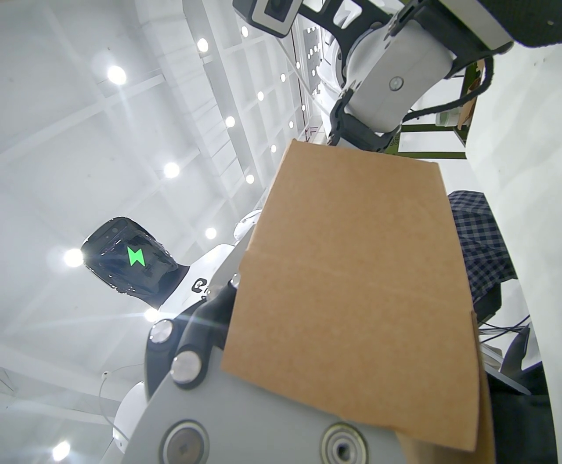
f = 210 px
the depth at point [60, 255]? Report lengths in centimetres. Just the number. 272.5
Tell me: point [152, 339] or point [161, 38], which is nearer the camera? point [152, 339]
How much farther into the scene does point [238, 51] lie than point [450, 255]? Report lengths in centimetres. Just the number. 442.6
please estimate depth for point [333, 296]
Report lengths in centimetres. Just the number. 6.1
